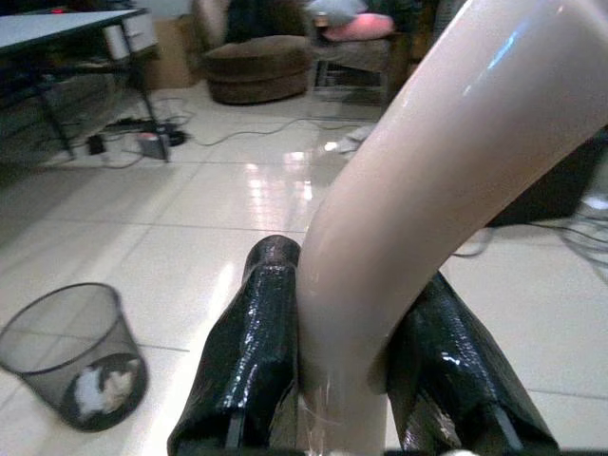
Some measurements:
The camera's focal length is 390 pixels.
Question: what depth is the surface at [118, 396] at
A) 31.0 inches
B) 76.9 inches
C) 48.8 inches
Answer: A

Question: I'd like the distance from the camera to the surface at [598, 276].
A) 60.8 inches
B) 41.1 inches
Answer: B

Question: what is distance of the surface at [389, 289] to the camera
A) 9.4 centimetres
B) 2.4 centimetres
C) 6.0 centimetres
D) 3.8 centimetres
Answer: C

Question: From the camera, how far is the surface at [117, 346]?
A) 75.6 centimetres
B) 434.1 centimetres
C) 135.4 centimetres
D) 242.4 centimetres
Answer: A

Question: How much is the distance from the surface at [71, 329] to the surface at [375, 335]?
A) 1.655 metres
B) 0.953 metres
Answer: B

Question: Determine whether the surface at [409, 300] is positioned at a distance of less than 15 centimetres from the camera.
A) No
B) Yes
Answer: B

